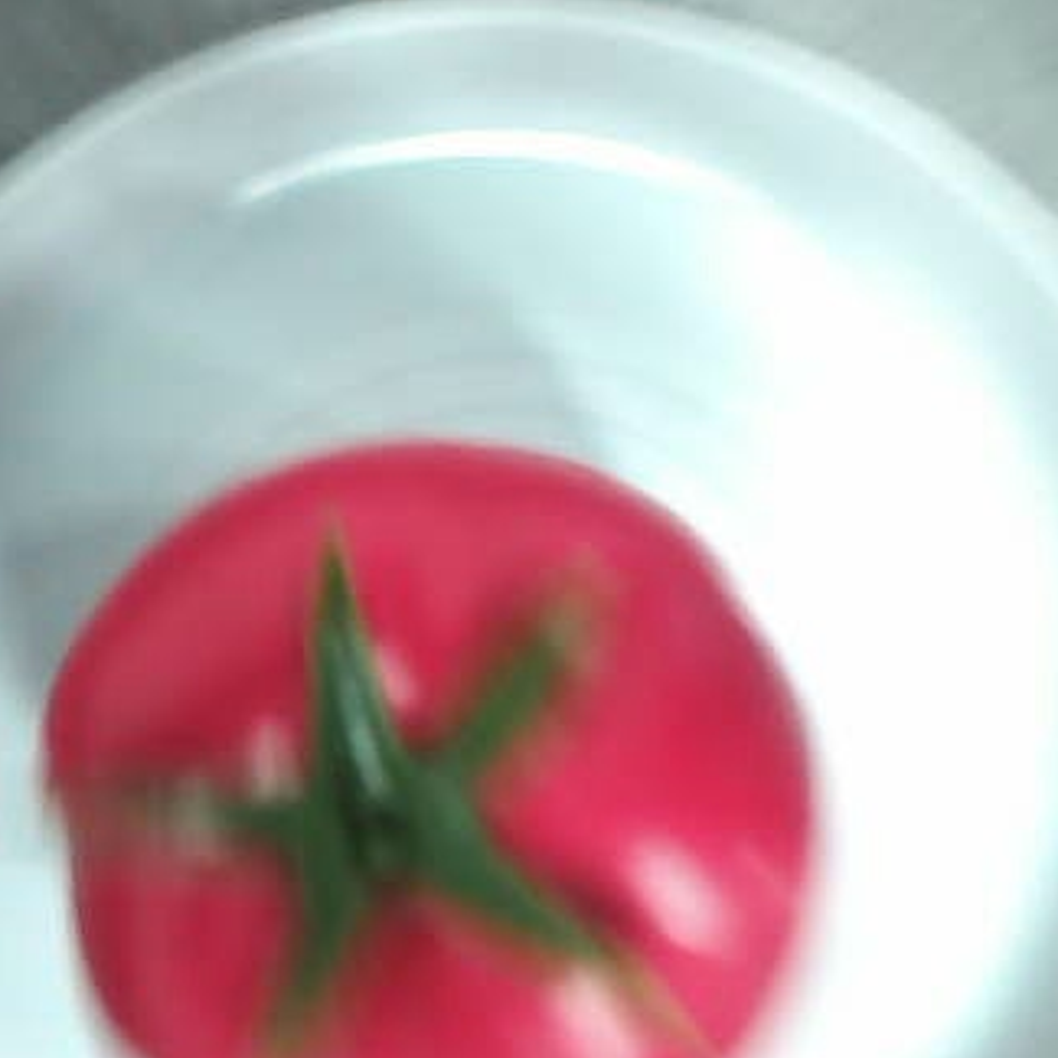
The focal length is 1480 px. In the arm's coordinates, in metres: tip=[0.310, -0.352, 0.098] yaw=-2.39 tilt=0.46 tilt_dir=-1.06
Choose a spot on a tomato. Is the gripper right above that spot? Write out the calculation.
Tomato: at (448, 801)
Going straight down, the gripper lands at: (528, 744)
Error right in the image ≈ -0.007 m
Error up in the image ≈ -0.004 m
Image right, in the arm's axes = (cos(yaw), sin(yaw)) = (cos(-2.39), sin(-2.39)) = (-0.731, -0.683)
Image up, in the arm's axes = (-sin(yaw), cos(yaw)) = (0.683, -0.731)
Move = error right × image right + error up × image up = -0.007 × (-0.731, -0.683) + (-0.004) × (0.683, -0.731) = (0.002, 0.008) m
Goal = tip + move = (0.310, -0.352) + (0.002, 0.008) = (0.312, -0.344) m
Distance to move = √(0.002² + 0.008²) = 0.008 m
Lined up (within 0.02 m)? 0.008 < 0.02, so yes
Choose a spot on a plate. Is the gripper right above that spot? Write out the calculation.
Plate: at (938, 344)
Going straight down, the gripper lands at: (528, 744)
Error right in the image ≈ 0.061 m
Error up in the image ≈ 0.045 m
Image right, in the arm's axes = (cos(yaw), sin(yaw)) = (cos(-2.39), sin(-2.39)) = (-0.731, -0.683)
Image up, in the arm's axes = (-sin(yaw), cos(yaw)) = (0.683, -0.731)
Move = error right × image right + error up × image up = 0.061 × (-0.731, -0.683) + 0.045 × (0.683, -0.731) = (-0.014, -0.075) m
Goal = tip + move = (0.310, -0.352) + (-0.014, -0.075) = (0.296, -0.427) m
Distance to move = √((-0.014)² + (-0.075)²) = 0.076 m
Lined up (within 0.02 m)? 0.076 ≥ 0.02, so no
